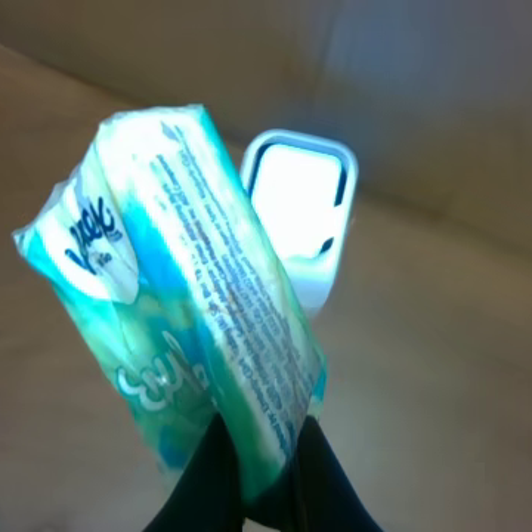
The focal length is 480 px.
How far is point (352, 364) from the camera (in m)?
0.395
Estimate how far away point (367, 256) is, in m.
0.437
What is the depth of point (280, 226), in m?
0.364
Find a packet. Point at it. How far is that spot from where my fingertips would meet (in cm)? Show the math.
Where the fingertips would meet: pixel (271, 439), depth ~ 9.5 cm
Packet: pixel (147, 244), depth ~ 7.9 cm
Forward = object depth - fingertip depth = 7.9 - 9.5 = -1.6 cm
Right of the fingertips ~ -2.1 cm
Down from the fingertips ~ -3.8 cm
Distance = sqrt(forward**2 + right**2 + down**2) = sqrt((-1.6)**2 + (-2.1)**2 + (-3.8)**2) = 4.6 cm
